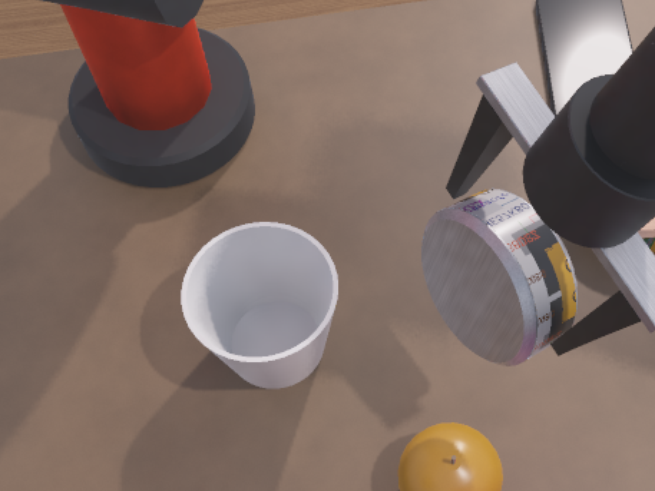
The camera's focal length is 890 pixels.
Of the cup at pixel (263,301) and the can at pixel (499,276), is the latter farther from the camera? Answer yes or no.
no
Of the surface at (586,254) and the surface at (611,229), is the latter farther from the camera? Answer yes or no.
no
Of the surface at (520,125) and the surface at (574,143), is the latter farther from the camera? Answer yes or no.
no
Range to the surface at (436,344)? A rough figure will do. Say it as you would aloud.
twenty-three inches
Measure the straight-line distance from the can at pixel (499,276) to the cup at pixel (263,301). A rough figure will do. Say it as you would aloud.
nine inches
